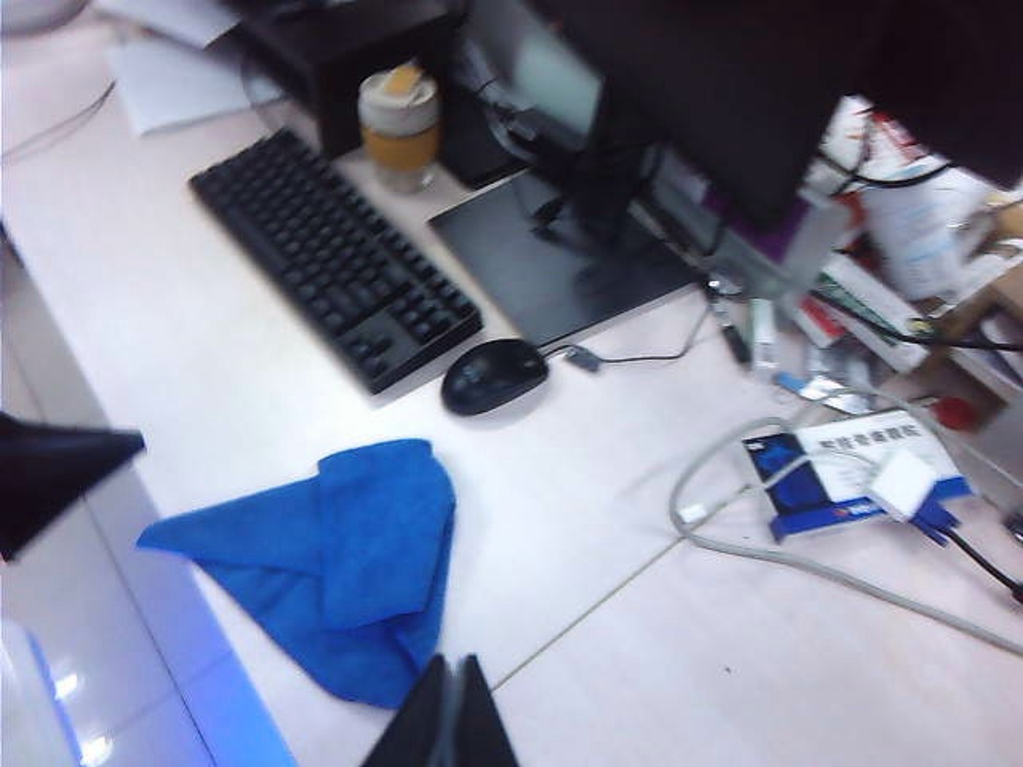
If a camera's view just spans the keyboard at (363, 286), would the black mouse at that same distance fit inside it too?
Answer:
Yes
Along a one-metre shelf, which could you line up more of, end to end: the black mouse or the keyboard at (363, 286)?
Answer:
The black mouse
